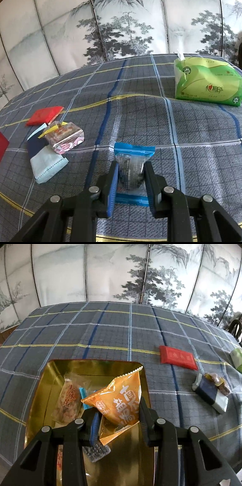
- how much behind pixel (145, 175) is the pale blue packet at (49, 164)
Reply in plain English.
- Close to 2in.
- how much behind pixel (102, 240) is the tissue pack at (209, 84)
Reply in plain English.
- Close to 3in.
- how much behind the pink-wrapped cake at (66, 136) is the red packet at (44, 115)
Reply in plain English.
- Close to 4in.
- how much behind pixel (170, 179) is pixel (203, 54)
Reply in plain English.
- Close to 12in.
- how much behind pixel (106, 194) is pixel (191, 152)
Reply in plain English.
- Close to 3in.
- How far away does pixel (31, 108) sit from the point where this was shot? Reply in plain English.
- About 15in.
